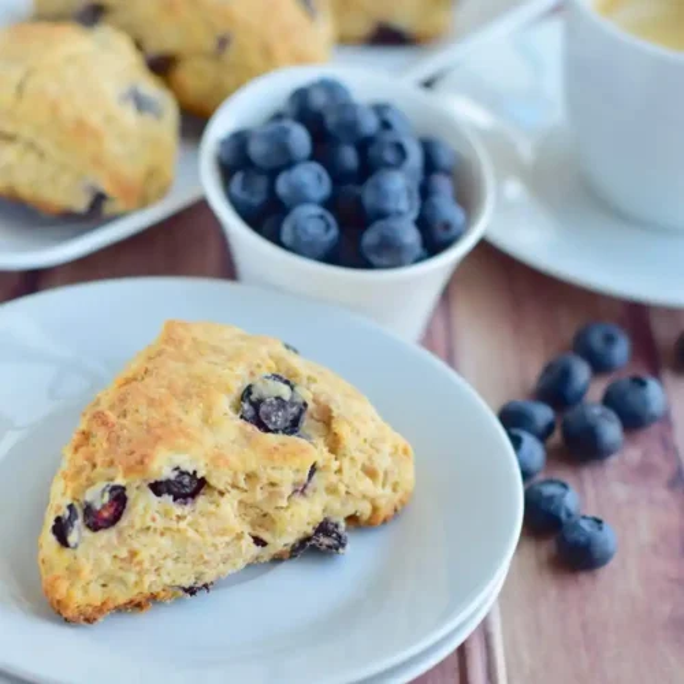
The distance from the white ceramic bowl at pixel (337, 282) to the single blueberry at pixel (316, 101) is 54 mm.
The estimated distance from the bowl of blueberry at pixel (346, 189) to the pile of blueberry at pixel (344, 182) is 5 mm.
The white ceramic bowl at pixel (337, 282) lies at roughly 397 mm from the camera.
